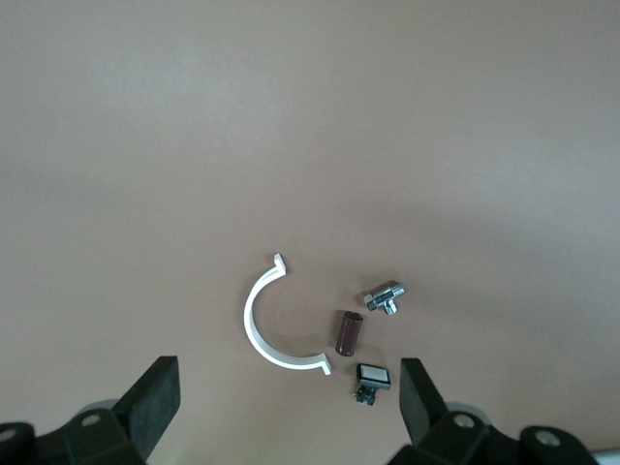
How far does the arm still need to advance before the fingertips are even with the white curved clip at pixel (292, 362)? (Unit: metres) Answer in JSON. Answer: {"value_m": 0.395}
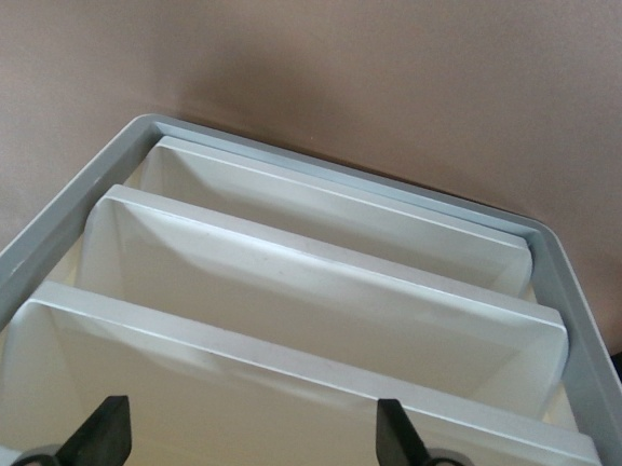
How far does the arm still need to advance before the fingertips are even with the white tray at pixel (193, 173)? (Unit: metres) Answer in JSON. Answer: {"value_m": 0.122}
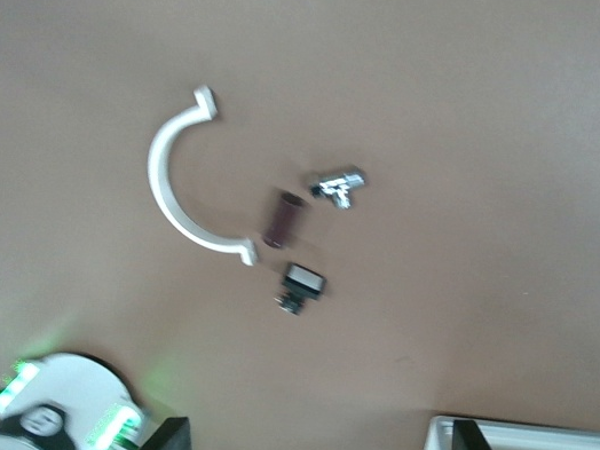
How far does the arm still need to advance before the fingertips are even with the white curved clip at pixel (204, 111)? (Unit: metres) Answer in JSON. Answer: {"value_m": 0.314}
